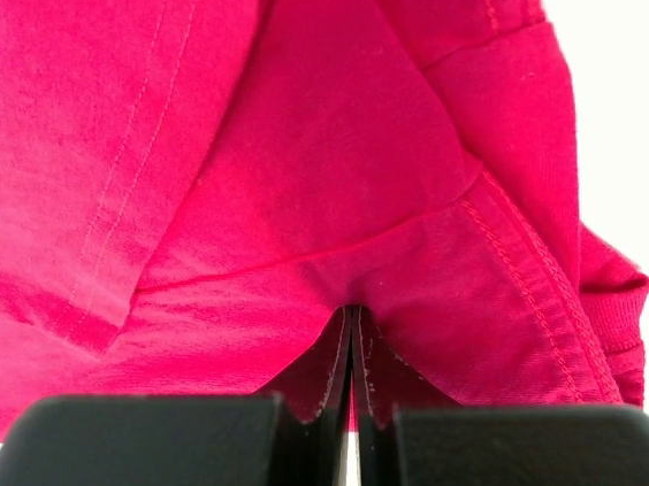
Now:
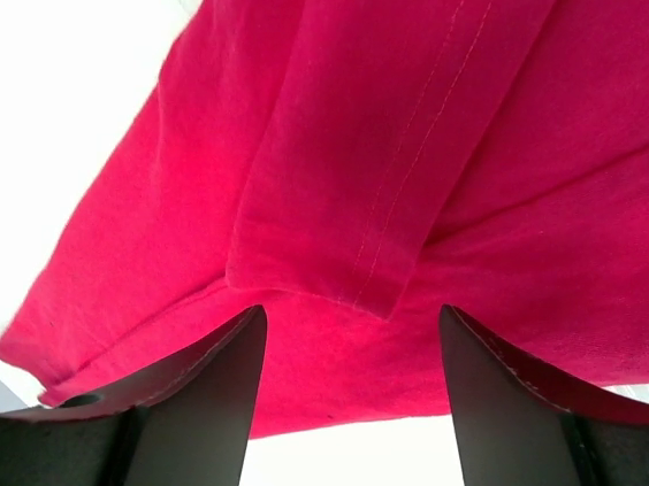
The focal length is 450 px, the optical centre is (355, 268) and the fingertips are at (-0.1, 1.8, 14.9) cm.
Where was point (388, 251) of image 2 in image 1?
[101, 293]
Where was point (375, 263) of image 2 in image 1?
[90, 302]
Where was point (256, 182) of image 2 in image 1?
out of view
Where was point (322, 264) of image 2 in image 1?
[34, 295]
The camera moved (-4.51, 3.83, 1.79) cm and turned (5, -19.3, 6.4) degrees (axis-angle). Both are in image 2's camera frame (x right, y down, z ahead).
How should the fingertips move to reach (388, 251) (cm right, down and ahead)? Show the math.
Same point in image 1: (101, 293)
Lens distortion: small
Corrected for the turn = (101, 293) rotated by (-5, 19.3, -6.4) degrees = (279, 345)
Disparity in x = 279 - 388 = -109 px
Pixels from centre = 279 - 355 = -76 px
Depth = (focal length · move right - pixels from centre · move ahead) / disparity = (450 · (-4.51) - (-76) · 1.79) / (-109) = (-2029.5 - (-136.04)) / (-109) = -1893.46 / (-109) = 17.4 cm
Right of the camera = (x - centre x) · depth / focal length = (388 - 355) · 17.4 / 450 = 1.3 cm
Down from the camera = (y - centre y) · depth / focal length = (251 - 268) · 17.4 / 450 = -0.7 cm
Offset = (right, down, depth) - fingertips = (1.3, -0.7, 17.4) - (-0.1, 1.8, 14.9) = (1.4, -2.5, 2.5) cm
Between the fingers? no
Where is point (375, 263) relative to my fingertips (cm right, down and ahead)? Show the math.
Same point in image 1: (90, 302)
Lens distortion: small
Corrected for the turn = (90, 302) rotated by (-5, 19.3, -6.4) degrees = (271, 354)
Disparity in x = 271 - 375 = -104 px
Pixels from centre = 271 - 355 = -84 px
Depth = (focal length · move right - pixels from centre · move ahead) / disparity = (450 · (-4.51) - (-84) · 1.79) / (-104) = (-2029.5 - (-150.36)) / (-104) = -1879.14 / (-104) = 18.1 cm
Right of the camera = (x - centre x) · depth / focal length = (375 - 355) · 18.1 / 450 = 0.8 cm
Down from the camera = (y - centre y) · depth / focal length = (263 - 268) · 18.1 / 450 = -0.2 cm
Offset = (right, down, depth) - fingertips = (0.8, -0.2, 18.1) - (-0.1, 1.8, 14.9) = (0.9, -2.0, 3.2) cm
Between the fingers? no
